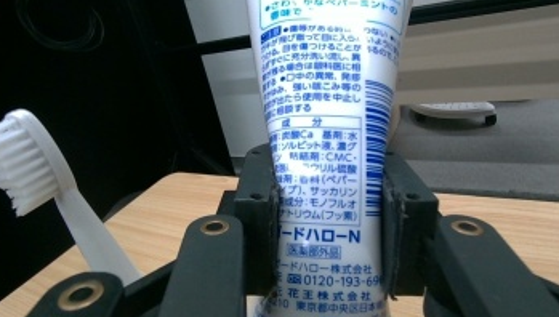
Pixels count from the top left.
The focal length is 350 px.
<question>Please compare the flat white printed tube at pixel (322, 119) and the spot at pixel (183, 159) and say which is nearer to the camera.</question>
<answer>The flat white printed tube at pixel (322, 119).</answer>
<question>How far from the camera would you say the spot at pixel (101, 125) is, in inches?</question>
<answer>51 in.</answer>
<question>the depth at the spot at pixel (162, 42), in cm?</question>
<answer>134 cm.</answer>
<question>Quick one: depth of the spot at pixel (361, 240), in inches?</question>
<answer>3 in.</answer>
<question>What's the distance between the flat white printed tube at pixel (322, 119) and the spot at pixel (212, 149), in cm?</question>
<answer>147 cm.</answer>
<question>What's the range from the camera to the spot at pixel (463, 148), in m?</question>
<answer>1.45 m.</answer>
